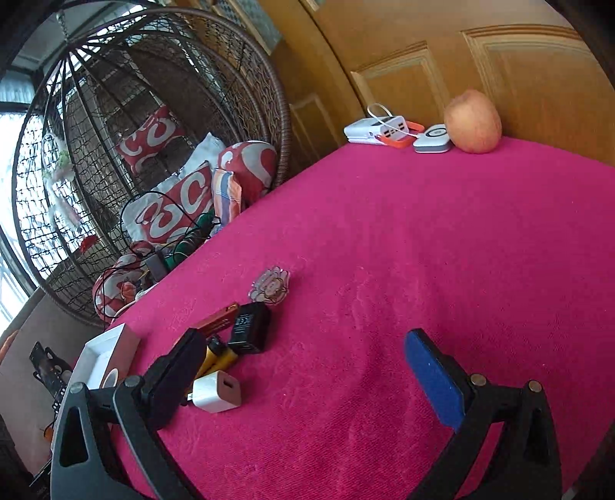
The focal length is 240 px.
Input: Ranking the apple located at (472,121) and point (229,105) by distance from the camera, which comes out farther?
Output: Point (229,105) is deeper.
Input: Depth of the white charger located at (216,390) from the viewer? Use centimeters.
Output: Maybe 14.2 centimeters.
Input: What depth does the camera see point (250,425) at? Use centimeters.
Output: Roughly 13.7 centimeters from the viewpoint.
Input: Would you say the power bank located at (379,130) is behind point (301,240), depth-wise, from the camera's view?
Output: Yep
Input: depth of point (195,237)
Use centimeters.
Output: It's roughly 65.2 centimeters from the lens.
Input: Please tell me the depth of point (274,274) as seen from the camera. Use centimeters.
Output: Depth: 22.0 centimeters.
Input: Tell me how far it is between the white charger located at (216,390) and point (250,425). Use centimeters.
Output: Best guess: 3.5 centimeters.
